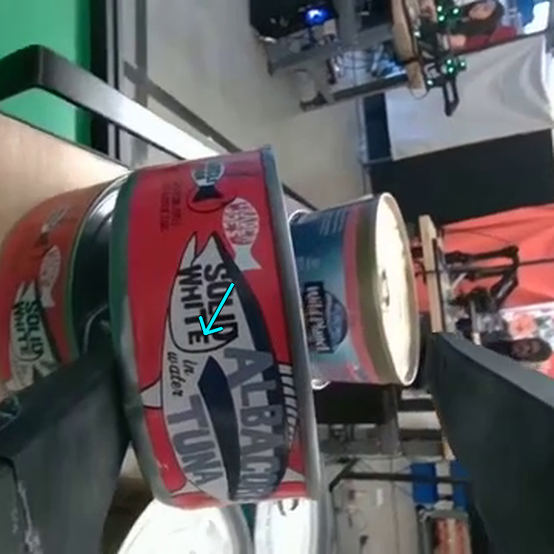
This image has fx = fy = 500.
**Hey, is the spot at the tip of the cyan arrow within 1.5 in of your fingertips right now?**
Yes

